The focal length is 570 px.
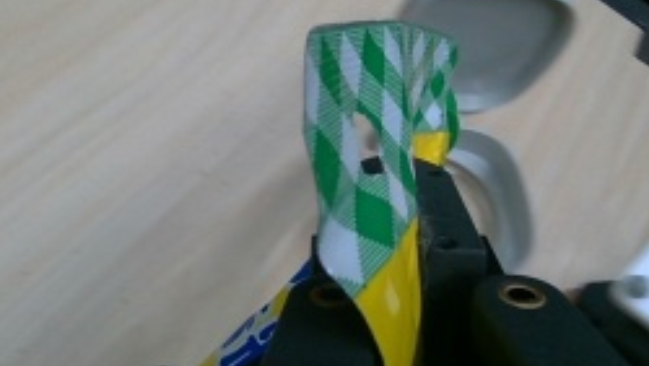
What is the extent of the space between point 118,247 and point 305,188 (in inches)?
4.43

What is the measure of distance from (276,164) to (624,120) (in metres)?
0.29

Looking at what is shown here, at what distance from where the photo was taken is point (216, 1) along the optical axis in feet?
1.31

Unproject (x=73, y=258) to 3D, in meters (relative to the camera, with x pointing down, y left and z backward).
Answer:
(0.040, 0.132, -0.301)

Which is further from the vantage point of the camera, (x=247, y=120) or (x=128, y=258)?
(x=247, y=120)

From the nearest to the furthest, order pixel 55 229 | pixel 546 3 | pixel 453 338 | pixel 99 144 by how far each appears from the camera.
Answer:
pixel 453 338 → pixel 546 3 → pixel 55 229 → pixel 99 144

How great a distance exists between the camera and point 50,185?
31.5 cm

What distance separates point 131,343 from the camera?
0.29m

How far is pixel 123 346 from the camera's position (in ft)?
0.95

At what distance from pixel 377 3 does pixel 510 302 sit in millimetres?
394

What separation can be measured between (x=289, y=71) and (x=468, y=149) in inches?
6.19

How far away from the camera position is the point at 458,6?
0.22m

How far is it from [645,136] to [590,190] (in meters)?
0.09

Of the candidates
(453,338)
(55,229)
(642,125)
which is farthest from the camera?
(642,125)

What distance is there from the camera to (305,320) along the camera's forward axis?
0.07 meters

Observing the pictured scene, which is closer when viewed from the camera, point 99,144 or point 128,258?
point 128,258

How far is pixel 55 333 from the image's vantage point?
0.28 metres

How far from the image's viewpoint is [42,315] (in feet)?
0.94

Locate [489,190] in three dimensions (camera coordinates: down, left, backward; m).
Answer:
(0.004, -0.082, -0.277)

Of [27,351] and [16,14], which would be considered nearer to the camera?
[27,351]

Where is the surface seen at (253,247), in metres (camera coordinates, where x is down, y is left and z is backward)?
(0.037, 0.041, -0.327)

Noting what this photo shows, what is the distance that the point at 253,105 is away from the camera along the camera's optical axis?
36.8 centimetres

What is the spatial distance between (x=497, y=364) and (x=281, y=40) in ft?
1.17
